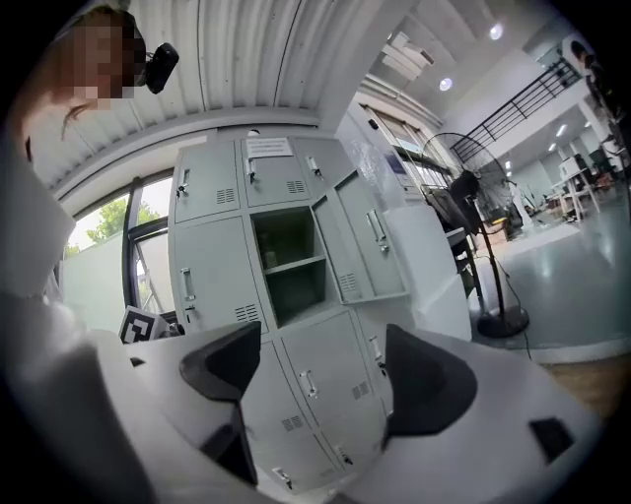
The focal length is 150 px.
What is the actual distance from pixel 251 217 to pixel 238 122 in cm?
140.8

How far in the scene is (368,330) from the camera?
0.54 metres

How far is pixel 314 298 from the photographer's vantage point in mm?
918

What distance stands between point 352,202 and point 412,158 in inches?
134.44

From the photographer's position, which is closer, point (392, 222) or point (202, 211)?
point (202, 211)

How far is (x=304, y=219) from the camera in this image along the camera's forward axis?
2.444 ft

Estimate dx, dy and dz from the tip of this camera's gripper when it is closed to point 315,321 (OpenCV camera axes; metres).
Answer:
(-0.001, 0.192, 0.385)

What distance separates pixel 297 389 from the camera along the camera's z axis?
15.77 inches

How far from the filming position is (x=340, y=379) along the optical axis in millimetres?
450

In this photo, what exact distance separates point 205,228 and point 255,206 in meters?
0.21

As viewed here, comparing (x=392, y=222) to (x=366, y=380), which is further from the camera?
(x=392, y=222)

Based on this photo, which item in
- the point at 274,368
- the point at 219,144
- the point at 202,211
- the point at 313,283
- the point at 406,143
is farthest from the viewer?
the point at 406,143

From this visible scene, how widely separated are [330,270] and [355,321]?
221 mm

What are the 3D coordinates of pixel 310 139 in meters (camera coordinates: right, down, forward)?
(-0.048, -0.655, 0.746)

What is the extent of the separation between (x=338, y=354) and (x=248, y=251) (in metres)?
0.49

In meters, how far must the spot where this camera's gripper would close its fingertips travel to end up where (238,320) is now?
0.43

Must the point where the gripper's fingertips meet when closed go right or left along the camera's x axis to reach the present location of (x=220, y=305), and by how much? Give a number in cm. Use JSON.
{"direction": "left", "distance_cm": 30.7}

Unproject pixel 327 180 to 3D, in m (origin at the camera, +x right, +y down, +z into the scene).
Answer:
(0.047, -0.348, 0.687)

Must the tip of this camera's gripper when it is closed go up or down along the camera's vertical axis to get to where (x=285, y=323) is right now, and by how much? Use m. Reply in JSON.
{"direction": "down", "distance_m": 0.209}

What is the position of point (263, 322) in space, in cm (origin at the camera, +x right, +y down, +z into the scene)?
(-17.7, 23.1, 44.0)

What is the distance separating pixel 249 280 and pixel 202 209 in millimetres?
332

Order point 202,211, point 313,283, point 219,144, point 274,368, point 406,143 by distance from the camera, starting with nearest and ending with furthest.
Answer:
point 274,368
point 202,211
point 219,144
point 313,283
point 406,143

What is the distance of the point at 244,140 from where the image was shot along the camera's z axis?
60.9 cm

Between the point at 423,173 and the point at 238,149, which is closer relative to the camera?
the point at 238,149

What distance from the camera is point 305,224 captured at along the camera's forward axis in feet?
2.57

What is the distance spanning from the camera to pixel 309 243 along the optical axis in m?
0.79

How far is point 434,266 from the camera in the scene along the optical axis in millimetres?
675
